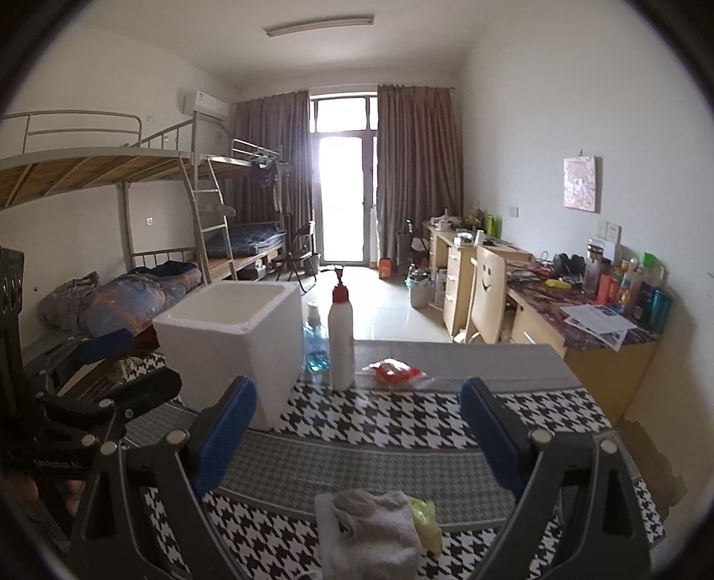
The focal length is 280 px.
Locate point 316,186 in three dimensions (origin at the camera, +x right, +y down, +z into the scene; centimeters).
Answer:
(-58.5, -167.2, 360.4)

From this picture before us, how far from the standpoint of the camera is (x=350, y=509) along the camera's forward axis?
0.206m

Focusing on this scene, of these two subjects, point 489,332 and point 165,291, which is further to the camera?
point 165,291

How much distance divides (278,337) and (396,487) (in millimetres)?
245

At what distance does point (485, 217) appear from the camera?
2.462 metres

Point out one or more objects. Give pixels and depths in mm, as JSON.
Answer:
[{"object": "white foam box", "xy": [232, 335], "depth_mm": 279}, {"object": "red packet", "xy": [393, 371], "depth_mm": 441}, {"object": "small blue bottle", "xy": [316, 344], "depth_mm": 462}, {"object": "houndstooth table cloth", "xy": [402, 415], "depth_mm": 376}, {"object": "grey-white cloth", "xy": [379, 531], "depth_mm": 177}]

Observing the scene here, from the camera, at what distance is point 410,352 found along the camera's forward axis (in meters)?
0.537

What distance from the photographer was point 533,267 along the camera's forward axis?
1199 millimetres

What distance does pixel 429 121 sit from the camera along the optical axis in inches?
119.96

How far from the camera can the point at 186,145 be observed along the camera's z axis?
2.402 meters

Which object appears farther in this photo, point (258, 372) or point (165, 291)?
point (165, 291)

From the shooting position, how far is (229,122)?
122.18 inches

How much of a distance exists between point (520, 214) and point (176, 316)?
2217mm

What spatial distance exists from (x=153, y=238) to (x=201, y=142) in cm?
150.1

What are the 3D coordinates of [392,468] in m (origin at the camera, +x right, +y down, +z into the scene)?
(0.042, 0.200, 0.288)

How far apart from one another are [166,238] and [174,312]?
2.968 m

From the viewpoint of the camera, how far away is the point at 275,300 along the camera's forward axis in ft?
1.205

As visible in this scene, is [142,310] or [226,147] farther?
[226,147]
